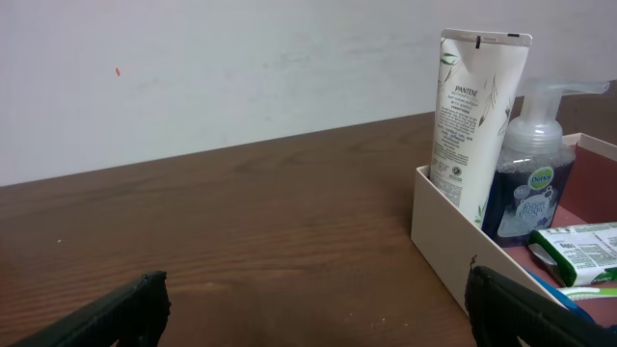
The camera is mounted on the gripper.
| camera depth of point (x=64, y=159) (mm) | 566 |
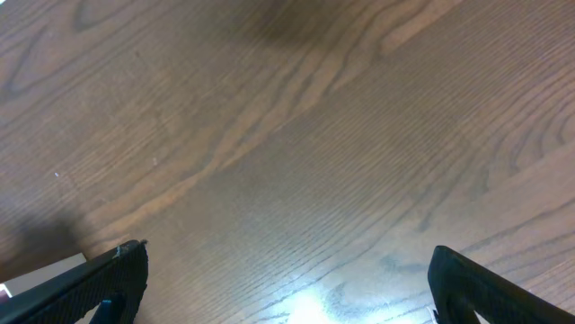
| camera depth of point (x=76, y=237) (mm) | 365 |
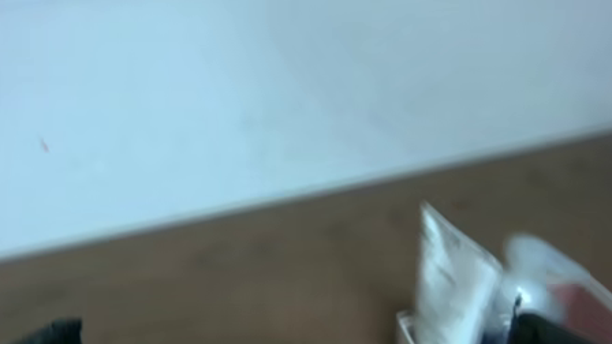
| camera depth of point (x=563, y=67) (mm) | 715 |
